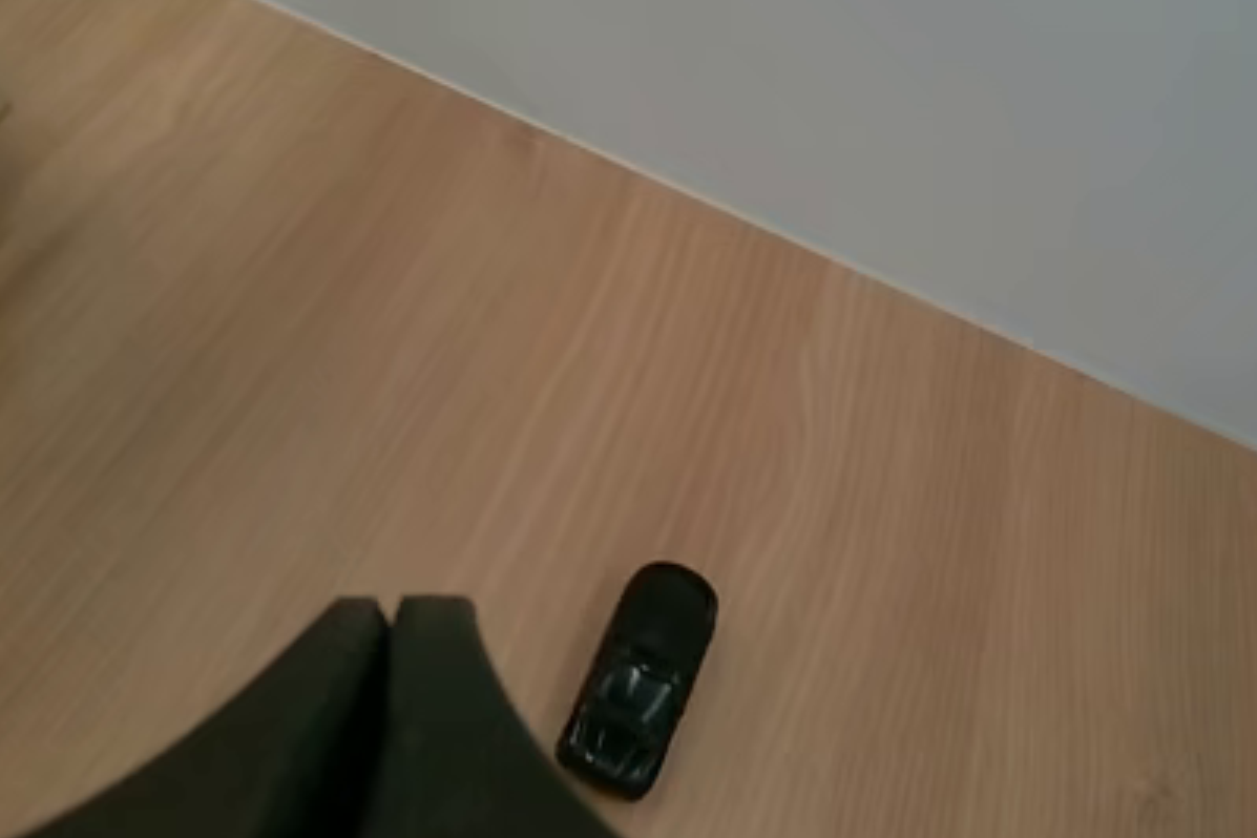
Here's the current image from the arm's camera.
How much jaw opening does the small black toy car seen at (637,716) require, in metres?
About 0.028 m.
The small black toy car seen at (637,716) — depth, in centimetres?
About 32.2 cm.
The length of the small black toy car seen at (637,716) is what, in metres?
I'd guess 0.065 m.
